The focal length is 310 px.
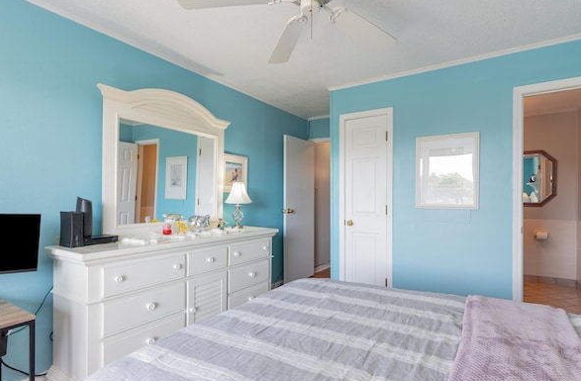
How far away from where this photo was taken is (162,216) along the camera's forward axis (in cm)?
260

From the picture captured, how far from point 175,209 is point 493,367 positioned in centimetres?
249

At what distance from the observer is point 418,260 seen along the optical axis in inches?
115

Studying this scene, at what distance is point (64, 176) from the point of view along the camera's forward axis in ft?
6.77

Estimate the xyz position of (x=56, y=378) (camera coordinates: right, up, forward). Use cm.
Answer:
(-144, -116, 189)

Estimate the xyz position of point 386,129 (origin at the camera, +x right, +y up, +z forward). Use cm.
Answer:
(99, 63, 312)

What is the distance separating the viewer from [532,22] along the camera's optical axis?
6.97 feet

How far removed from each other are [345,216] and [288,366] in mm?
2485

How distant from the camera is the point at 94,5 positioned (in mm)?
1998

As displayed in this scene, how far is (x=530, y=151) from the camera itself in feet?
14.1

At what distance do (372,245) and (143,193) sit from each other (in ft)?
7.32

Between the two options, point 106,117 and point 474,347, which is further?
point 106,117

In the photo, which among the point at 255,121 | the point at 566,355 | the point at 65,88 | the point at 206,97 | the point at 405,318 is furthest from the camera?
the point at 255,121

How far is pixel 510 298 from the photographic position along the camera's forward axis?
251 cm

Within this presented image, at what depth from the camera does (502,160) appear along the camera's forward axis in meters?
2.57

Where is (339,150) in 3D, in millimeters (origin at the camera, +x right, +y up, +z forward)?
(557, 441, 3409)

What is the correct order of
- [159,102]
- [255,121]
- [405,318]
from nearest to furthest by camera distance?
1. [405,318]
2. [159,102]
3. [255,121]

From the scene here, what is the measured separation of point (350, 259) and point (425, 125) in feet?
5.14

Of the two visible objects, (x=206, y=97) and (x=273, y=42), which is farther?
(x=206, y=97)

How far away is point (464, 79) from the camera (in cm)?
276

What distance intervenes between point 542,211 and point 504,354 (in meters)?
4.30

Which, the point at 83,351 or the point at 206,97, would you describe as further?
the point at 206,97

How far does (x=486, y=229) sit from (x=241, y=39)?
8.49 ft
